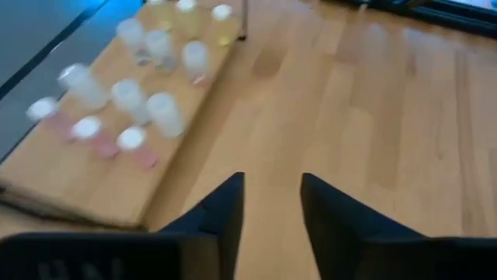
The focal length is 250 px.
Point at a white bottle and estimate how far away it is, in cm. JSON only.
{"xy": [163, 108], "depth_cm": 30.3}
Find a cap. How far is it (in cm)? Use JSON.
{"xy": [132, 138], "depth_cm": 27.8}
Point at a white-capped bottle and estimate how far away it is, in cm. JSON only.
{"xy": [187, 15], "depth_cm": 40.0}
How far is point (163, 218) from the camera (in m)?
0.344
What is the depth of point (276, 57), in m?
0.495
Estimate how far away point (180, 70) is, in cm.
40.8
